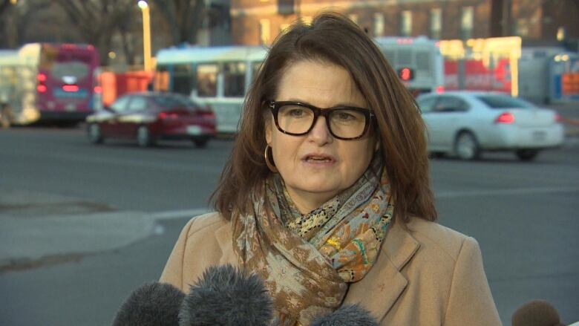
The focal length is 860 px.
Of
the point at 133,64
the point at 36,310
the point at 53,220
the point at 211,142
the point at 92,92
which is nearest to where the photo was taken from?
the point at 36,310

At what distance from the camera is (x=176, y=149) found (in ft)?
72.3

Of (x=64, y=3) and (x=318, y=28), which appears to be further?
(x=64, y=3)

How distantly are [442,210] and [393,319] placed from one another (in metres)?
8.89

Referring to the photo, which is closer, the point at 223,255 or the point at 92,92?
the point at 223,255

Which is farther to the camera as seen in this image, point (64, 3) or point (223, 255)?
point (64, 3)

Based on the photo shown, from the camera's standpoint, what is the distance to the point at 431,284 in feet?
6.91

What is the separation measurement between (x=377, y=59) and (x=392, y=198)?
370mm

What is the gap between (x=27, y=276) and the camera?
25.1 ft

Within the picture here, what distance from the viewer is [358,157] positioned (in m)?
2.18

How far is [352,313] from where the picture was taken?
4.60ft

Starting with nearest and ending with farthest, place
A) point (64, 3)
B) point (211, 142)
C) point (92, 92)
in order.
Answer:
point (211, 142), point (92, 92), point (64, 3)

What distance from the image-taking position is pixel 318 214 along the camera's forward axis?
7.02ft

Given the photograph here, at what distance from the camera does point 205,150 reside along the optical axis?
21.9m

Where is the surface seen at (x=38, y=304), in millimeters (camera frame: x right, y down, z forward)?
(-1936, 1090, 6613)

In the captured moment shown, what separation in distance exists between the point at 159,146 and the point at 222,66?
504 cm

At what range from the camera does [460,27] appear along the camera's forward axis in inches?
2375

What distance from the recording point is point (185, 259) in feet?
7.75

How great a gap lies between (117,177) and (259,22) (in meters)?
20.7

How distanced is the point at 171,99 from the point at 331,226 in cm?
2139

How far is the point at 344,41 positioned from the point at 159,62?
2831 centimetres

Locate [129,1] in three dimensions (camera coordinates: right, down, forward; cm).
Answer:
(-865, -871, 4628)

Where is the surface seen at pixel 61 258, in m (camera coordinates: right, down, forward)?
(-2.23, 0.93, 8.38)
